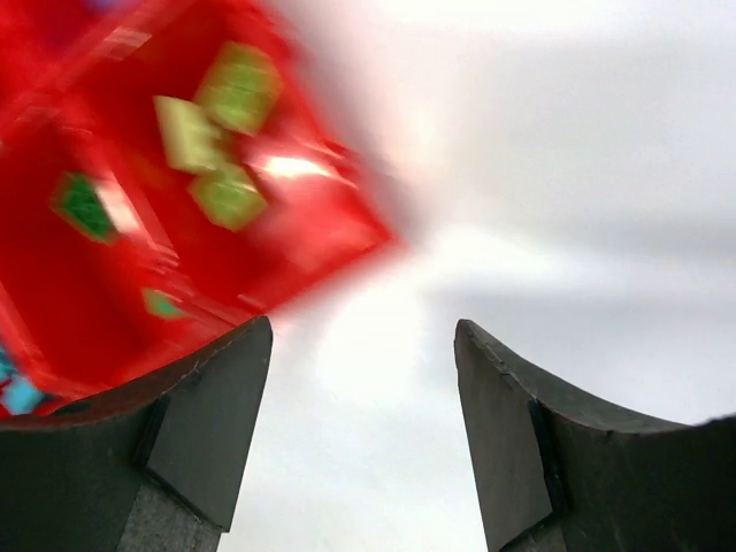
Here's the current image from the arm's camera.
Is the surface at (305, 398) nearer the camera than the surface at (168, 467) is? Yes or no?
no
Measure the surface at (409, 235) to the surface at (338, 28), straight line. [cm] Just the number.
14.4
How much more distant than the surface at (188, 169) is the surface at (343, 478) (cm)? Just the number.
4.7
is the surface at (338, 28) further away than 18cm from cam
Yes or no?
yes
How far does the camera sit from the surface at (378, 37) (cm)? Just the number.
29.0
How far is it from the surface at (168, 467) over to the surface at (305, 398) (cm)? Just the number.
26.6
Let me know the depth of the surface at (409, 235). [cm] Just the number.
30.5
